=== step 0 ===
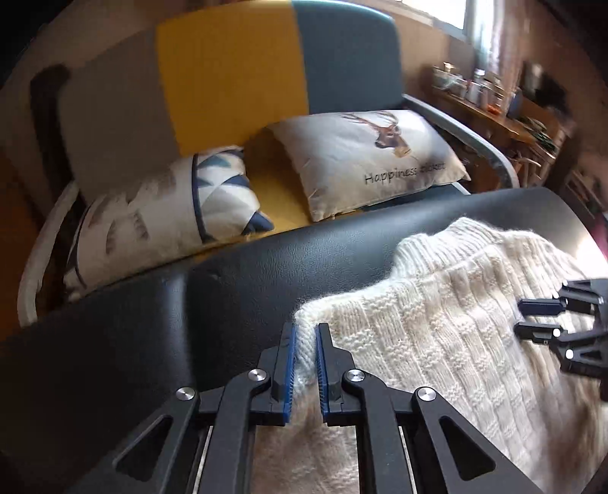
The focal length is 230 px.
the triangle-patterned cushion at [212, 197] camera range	0.41 metres
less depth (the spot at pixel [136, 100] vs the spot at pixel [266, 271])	the spot at pixel [266, 271]
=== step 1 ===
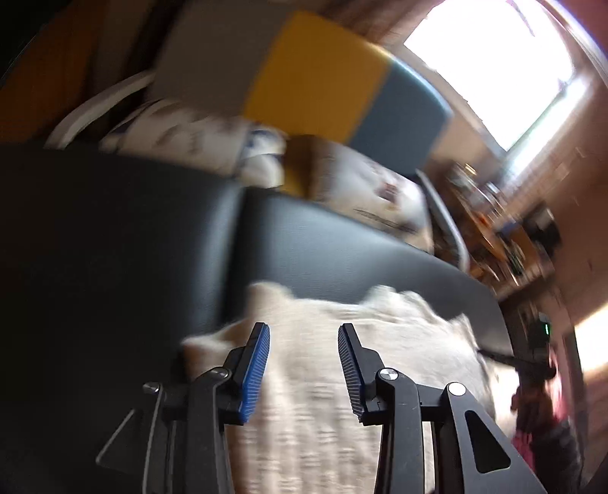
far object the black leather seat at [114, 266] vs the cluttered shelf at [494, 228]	the cluttered shelf
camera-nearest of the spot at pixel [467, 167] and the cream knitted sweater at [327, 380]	the cream knitted sweater at [327, 380]
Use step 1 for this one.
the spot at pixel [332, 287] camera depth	0.28 metres
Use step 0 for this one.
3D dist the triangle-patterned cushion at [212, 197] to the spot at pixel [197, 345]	0.33 metres
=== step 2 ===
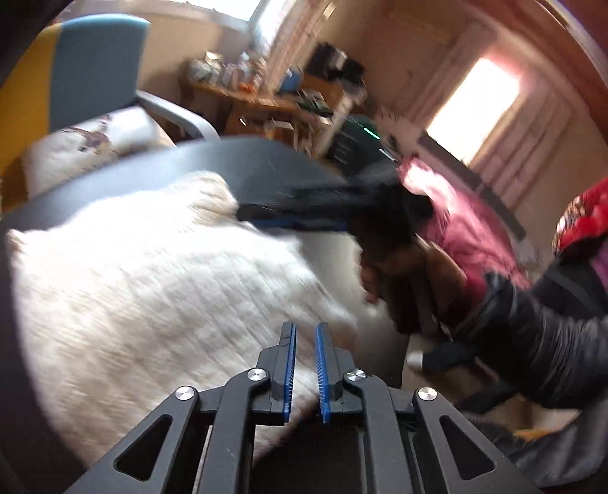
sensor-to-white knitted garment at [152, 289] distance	0.12 metres
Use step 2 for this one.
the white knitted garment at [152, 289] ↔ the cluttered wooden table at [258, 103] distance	1.04 metres
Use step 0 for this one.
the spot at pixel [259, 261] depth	0.20 metres
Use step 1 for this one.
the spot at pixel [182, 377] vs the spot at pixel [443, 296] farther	the spot at pixel [443, 296]
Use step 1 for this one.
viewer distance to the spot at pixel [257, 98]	0.63 metres
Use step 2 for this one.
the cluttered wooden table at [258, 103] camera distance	0.85 metres
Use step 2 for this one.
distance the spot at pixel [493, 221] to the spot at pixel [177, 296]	2.73 metres
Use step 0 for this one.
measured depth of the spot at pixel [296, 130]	0.52 metres
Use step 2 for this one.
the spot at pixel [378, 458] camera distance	0.04 metres
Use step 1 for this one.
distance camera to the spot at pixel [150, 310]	0.17 metres
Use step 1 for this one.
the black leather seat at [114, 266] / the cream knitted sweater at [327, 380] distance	0.22 metres
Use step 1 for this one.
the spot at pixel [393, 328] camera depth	0.25 metres
